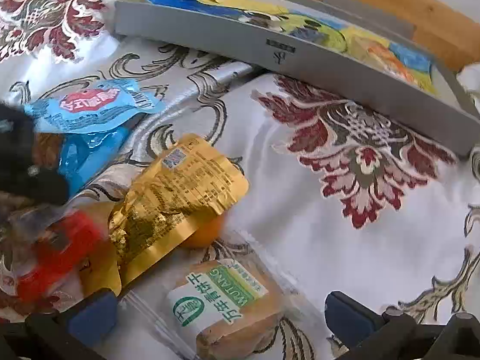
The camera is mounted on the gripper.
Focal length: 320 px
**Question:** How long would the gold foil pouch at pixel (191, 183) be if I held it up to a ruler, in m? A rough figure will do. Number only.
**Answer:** 0.10

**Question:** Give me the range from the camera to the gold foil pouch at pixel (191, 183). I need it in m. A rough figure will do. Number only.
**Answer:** 0.17

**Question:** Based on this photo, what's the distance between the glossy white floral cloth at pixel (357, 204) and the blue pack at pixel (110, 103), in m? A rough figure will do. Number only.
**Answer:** 0.17

